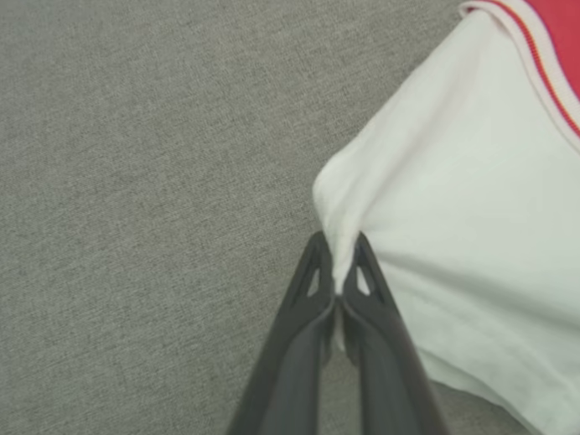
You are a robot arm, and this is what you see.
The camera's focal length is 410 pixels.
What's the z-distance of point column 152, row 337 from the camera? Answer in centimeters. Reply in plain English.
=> The estimated depth of point column 152, row 337 from the camera is 16.8 cm.
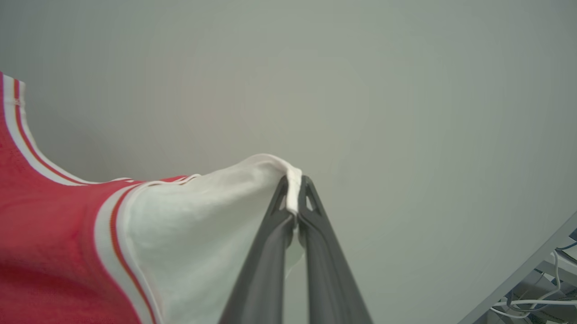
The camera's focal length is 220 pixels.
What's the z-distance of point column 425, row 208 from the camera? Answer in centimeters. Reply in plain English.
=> The estimated depth of point column 425, row 208 from the camera is 35.7 cm.
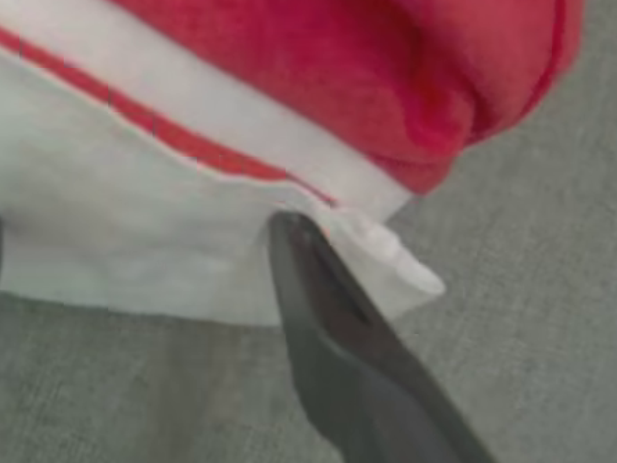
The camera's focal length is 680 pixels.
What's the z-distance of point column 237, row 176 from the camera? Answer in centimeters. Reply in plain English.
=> The estimated depth of point column 237, row 176 from the camera is 10.6 cm.
